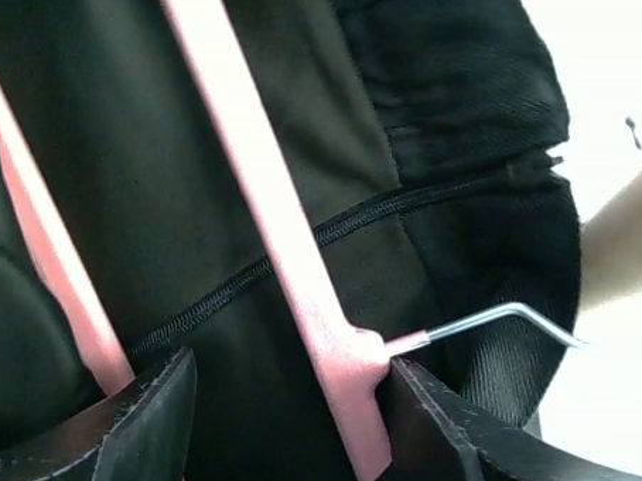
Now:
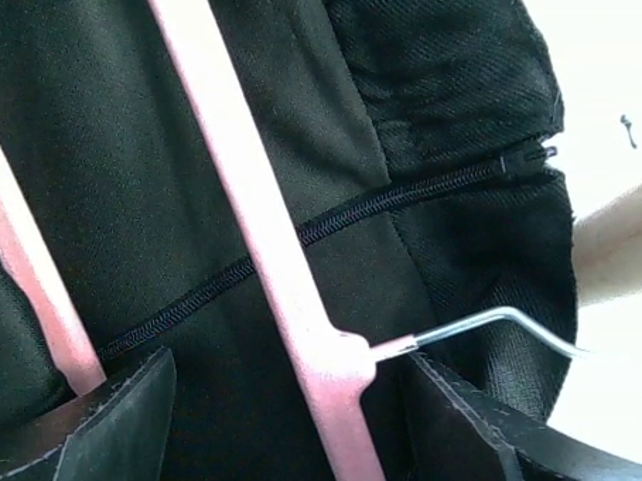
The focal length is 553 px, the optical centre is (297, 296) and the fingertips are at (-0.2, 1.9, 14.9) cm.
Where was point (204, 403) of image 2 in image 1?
[224, 397]
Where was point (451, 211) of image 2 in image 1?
[460, 215]
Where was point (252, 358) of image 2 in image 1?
[271, 354]
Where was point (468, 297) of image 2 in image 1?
[478, 295]
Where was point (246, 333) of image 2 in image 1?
[266, 330]
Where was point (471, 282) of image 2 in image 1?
[481, 281]
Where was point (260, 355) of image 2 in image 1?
[279, 352]
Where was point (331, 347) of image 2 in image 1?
[348, 343]
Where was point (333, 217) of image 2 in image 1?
[345, 220]
